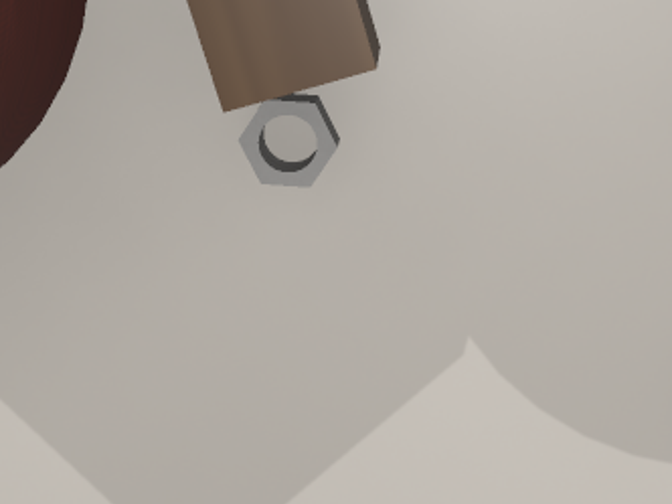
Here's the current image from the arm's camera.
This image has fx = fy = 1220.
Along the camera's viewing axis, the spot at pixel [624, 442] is eight inches out.
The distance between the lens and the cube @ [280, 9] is six inches.
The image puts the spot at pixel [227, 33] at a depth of six inches.
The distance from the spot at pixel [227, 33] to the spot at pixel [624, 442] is four inches.
